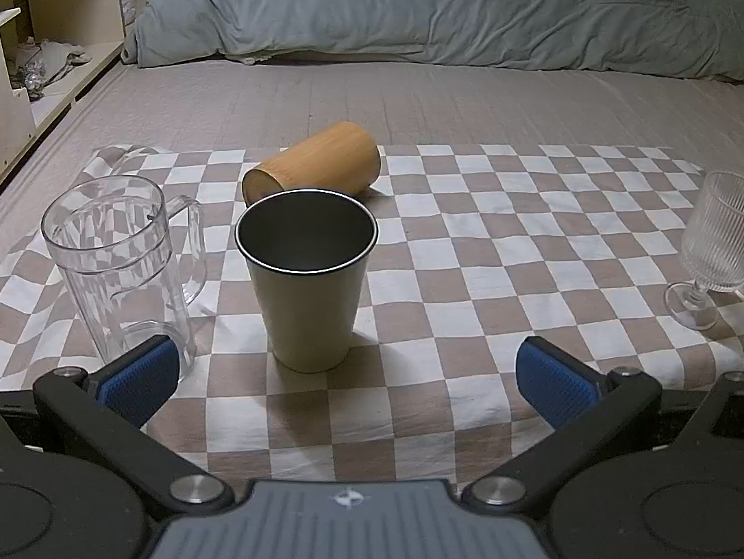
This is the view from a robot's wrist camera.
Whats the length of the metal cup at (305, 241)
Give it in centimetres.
11.5 cm
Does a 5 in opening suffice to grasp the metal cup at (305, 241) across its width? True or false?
true
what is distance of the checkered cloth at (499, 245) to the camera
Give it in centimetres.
45.6 cm
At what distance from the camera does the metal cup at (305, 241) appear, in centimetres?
34.5 cm
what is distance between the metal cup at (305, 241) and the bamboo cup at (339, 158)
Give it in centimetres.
13.8 cm
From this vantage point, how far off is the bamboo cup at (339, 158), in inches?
18.2 in
